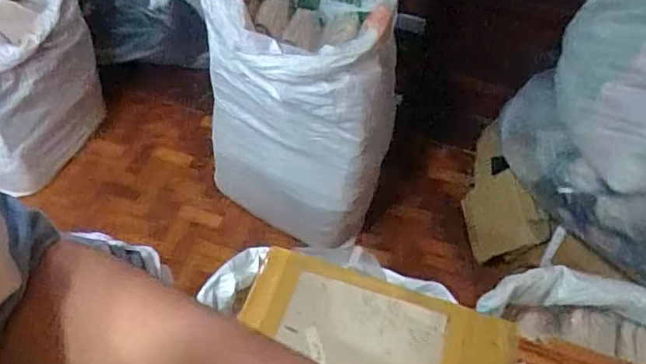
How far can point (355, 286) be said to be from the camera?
22.99 inches

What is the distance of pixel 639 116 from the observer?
1116 millimetres

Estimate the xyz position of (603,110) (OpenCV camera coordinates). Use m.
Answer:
(0.565, -0.145, 1.161)

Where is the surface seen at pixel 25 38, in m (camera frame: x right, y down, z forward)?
(-0.686, -0.331, 1.239)

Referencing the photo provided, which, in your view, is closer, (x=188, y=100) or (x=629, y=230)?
(x=629, y=230)

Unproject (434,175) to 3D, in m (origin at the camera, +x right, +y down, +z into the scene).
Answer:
(0.347, -0.023, 1.772)

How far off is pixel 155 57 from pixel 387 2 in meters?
0.902

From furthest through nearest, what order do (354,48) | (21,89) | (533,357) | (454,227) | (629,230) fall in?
(454,227) → (21,89) → (629,230) → (354,48) → (533,357)

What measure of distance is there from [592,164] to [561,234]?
18.7cm

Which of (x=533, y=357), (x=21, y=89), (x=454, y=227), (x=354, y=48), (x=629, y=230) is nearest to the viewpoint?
(x=533, y=357)

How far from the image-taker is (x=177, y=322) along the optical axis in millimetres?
282

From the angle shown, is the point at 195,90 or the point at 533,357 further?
the point at 195,90

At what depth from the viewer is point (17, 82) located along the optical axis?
1.345 m

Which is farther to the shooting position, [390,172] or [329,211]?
[390,172]

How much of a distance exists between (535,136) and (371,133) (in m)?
0.390

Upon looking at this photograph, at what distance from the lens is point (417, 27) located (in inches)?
76.88

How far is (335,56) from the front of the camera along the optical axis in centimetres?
105.0

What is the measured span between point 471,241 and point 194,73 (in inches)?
39.74

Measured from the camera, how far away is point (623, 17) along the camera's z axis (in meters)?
1.116

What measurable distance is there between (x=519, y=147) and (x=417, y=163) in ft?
1.511

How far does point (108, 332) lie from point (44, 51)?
1.242 metres

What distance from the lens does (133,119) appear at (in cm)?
174.1

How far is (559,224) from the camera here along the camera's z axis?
4.289 ft
